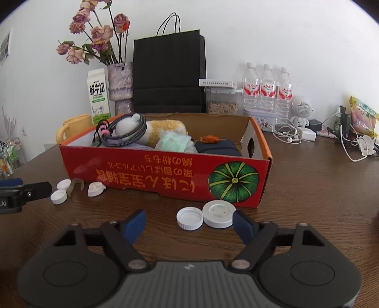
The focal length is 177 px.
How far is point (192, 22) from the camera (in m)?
0.493
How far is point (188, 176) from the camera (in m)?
0.208
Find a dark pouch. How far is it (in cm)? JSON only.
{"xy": [218, 147], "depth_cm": 26.9}
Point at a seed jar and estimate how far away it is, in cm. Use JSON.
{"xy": [223, 104], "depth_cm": 52.4}
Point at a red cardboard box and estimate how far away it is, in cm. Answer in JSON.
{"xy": [154, 172], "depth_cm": 21.7}
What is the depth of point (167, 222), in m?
0.198
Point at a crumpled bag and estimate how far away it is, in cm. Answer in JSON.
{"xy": [175, 141], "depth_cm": 23.2}
